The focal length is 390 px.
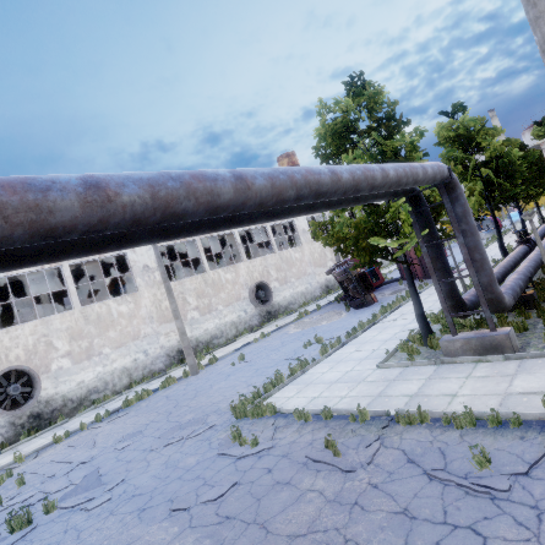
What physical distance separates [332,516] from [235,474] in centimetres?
295

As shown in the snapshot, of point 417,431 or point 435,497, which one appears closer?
point 435,497

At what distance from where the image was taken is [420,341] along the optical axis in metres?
13.6

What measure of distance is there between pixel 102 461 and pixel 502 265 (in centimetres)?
1651

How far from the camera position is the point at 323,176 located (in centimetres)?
615

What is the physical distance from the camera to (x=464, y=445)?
7.31m

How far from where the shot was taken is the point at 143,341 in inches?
945

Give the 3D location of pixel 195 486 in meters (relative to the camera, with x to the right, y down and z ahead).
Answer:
(-1.73, 4.69, 8.78)

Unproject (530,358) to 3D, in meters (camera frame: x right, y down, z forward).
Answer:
(6.20, 2.04, 10.03)

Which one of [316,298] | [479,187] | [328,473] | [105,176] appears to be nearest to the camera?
[105,176]

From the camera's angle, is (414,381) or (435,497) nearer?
(435,497)

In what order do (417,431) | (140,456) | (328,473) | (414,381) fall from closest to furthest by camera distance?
1. (328,473)
2. (417,431)
3. (414,381)
4. (140,456)

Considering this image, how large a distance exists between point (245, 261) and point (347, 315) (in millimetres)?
10765

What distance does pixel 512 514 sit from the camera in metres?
5.46

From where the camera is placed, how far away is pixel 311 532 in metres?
6.25

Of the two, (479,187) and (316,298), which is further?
(316,298)

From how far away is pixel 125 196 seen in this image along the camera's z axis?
3554 mm

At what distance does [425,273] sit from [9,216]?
92.7 ft

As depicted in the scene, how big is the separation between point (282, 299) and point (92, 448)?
71.6 feet

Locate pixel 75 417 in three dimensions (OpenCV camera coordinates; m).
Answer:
(-10.06, 7.30, 19.66)

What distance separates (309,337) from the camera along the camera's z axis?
21.3 m

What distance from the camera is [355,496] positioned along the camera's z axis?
6785mm

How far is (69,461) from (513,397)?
13100 mm
